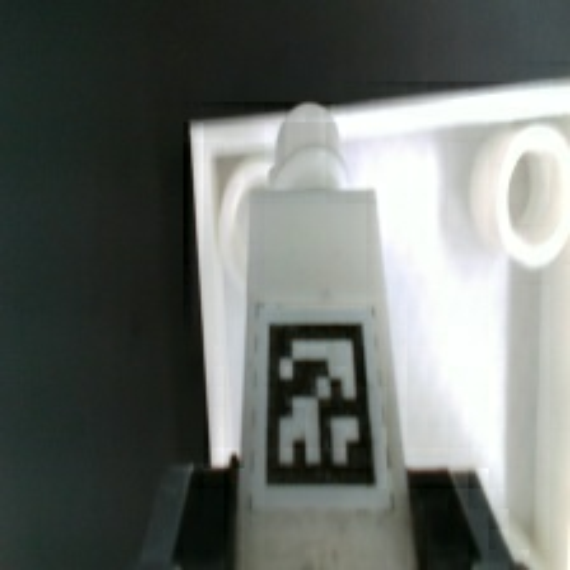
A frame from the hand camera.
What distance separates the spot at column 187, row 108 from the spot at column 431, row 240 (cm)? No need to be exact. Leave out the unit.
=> 12
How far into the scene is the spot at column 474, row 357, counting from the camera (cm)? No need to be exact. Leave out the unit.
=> 20
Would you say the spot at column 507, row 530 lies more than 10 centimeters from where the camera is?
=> yes
